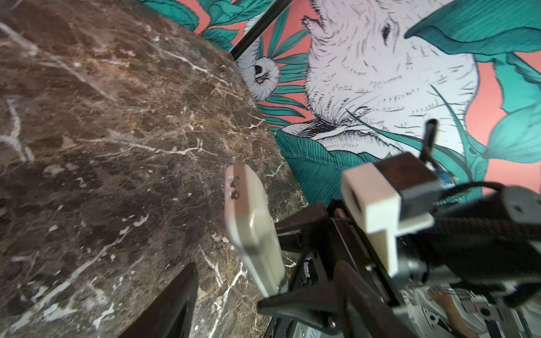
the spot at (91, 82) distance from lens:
27.6 cm
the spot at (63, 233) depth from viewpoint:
19.0 cm
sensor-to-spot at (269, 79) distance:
79.0 cm
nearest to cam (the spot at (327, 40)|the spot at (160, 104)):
The spot at (160, 104)
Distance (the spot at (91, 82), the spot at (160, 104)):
10.1 cm
